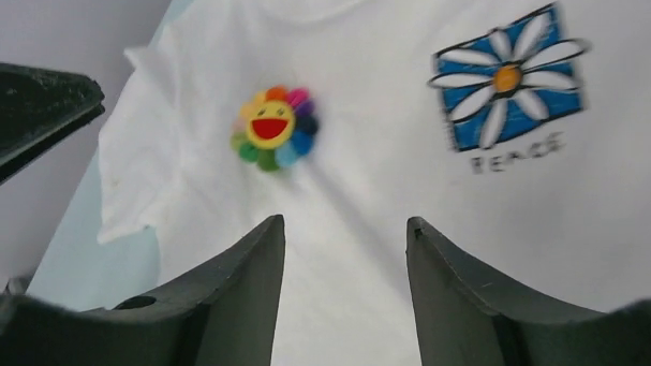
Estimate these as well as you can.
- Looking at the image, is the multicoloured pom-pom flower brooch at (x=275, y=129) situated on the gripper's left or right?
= left
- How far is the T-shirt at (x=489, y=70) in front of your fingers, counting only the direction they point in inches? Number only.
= 4.9
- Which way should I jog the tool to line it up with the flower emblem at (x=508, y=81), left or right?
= right
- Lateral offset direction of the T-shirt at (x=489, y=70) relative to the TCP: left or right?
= right
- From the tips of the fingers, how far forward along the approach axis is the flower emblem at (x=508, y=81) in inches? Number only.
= 4.5
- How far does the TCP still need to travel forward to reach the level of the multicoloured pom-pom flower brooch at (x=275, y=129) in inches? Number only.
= 5.7
